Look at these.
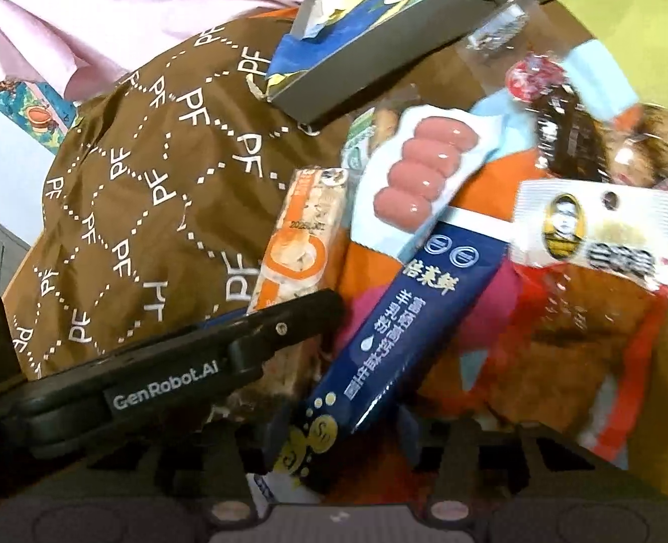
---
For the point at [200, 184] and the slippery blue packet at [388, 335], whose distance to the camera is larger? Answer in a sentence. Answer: Of the point at [200, 184] and the slippery blue packet at [388, 335], the one farther from the camera is the point at [200, 184].
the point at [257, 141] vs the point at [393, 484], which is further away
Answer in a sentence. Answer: Between the point at [257, 141] and the point at [393, 484], the more distant from the lens is the point at [257, 141].
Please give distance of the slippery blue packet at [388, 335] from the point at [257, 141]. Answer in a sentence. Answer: The slippery blue packet at [388, 335] and the point at [257, 141] are 17.0 cm apart.
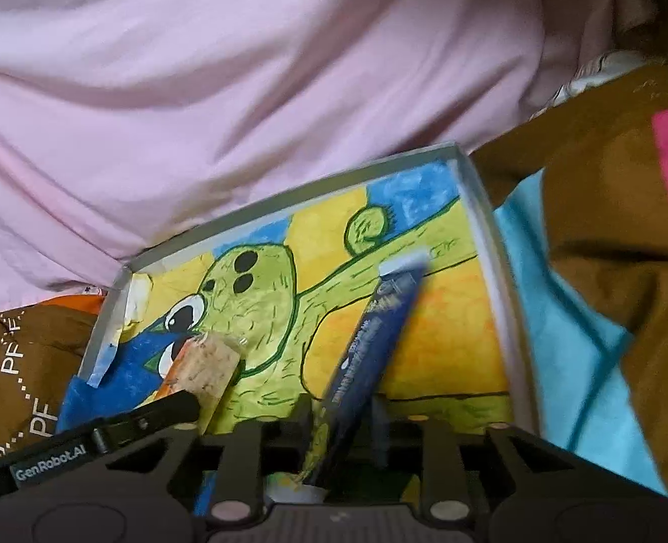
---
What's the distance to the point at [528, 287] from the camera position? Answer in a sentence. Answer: The point at [528, 287] lies at roughly 17.3 cm from the camera.
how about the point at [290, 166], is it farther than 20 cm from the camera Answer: yes
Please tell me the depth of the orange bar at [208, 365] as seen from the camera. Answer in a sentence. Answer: The orange bar at [208, 365] appears at a camera distance of 21.4 cm.
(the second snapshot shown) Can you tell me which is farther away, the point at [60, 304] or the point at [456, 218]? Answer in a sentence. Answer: Looking at the point at [60, 304] and the point at [456, 218], the one further back is the point at [60, 304].
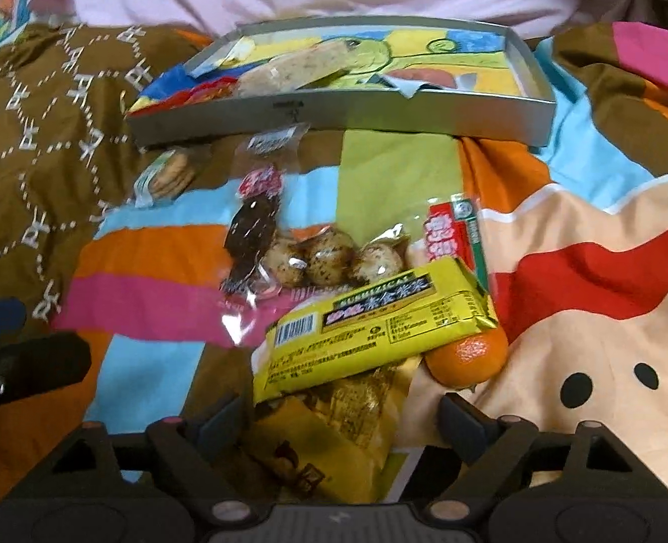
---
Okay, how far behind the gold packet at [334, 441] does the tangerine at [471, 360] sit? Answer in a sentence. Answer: Compared with the gold packet at [334, 441], the tangerine at [471, 360] is farther from the lens by 2.3 cm.
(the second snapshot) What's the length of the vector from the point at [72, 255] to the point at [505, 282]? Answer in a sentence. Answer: The distance separating the point at [72, 255] and the point at [505, 282] is roughly 40.1 cm.
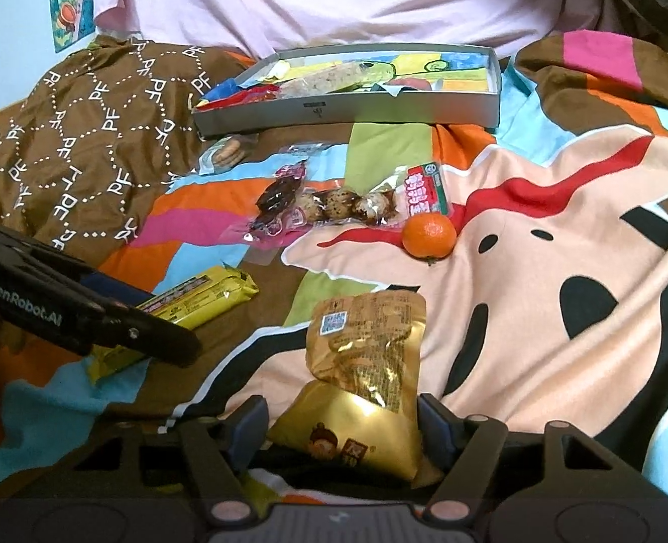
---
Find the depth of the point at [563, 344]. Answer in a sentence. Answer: The depth of the point at [563, 344] is 13.1 cm.
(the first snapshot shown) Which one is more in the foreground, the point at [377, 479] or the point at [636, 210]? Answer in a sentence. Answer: Between the point at [377, 479] and the point at [636, 210], the one that comes first in depth is the point at [636, 210].
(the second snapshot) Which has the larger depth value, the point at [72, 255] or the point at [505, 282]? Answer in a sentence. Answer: Between the point at [72, 255] and the point at [505, 282], the more distant from the lens is the point at [72, 255].
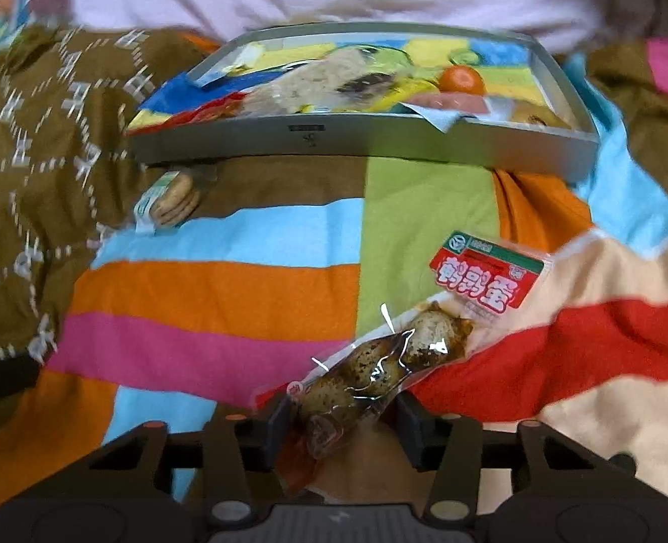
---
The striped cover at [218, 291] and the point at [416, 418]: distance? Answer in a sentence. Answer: The direct distance between the striped cover at [218, 291] and the point at [416, 418] works out to 13.5 cm.
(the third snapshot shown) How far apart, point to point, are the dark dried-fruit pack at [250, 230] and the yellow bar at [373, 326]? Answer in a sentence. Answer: The actual distance between the dark dried-fruit pack at [250, 230] and the yellow bar at [373, 326] is close to 10.0 cm.
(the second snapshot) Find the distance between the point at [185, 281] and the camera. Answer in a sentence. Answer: The point at [185, 281] sits 33.6 cm from the camera.
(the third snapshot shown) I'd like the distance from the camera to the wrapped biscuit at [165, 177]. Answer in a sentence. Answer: Looking through the camera, the wrapped biscuit at [165, 177] is about 26.1 cm away.
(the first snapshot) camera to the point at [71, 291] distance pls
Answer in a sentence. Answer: The point at [71, 291] appears at a camera distance of 28.8 cm.
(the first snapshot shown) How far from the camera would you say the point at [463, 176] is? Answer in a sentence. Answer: Relative to the camera, the point at [463, 176] sits at a depth of 15.9 cm.
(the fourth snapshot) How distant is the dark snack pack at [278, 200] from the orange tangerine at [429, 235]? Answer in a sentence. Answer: The segment joining the orange tangerine at [429, 235] and the dark snack pack at [278, 200] has a length of 13.5 cm.
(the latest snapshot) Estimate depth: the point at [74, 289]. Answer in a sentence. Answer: Along the camera's viewing axis, the point at [74, 289] is 21.7 cm out.
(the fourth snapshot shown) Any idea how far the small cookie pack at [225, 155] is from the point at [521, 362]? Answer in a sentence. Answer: A straight line from the small cookie pack at [225, 155] to the point at [521, 362] would be 34.8 cm long.
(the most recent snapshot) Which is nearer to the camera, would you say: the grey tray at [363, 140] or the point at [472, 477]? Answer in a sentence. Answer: When the grey tray at [363, 140] and the point at [472, 477] are compared by distance to the camera, the closer is the point at [472, 477].
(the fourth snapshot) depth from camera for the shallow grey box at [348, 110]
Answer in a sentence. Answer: The shallow grey box at [348, 110] has a depth from the camera of 34.9 cm.
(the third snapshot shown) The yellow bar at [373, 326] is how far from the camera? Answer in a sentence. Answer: The yellow bar at [373, 326] appears at a camera distance of 15.2 cm.
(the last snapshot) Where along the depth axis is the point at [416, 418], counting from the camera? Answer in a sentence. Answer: The camera is separated from the point at [416, 418] by 9.9 cm.
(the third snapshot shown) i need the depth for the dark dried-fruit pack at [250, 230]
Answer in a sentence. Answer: The distance between the lens and the dark dried-fruit pack at [250, 230] is 21.2 cm.
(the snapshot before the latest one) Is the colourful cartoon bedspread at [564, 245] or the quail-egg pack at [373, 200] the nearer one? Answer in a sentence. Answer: Of the colourful cartoon bedspread at [564, 245] and the quail-egg pack at [373, 200], the lower depth value goes to the colourful cartoon bedspread.
